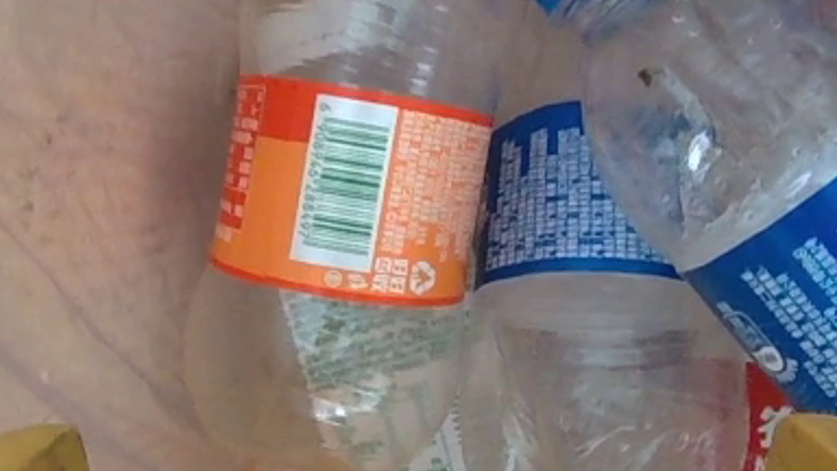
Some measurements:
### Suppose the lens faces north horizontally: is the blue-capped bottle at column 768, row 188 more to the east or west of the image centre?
east

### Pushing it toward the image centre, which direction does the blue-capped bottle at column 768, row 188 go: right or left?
left

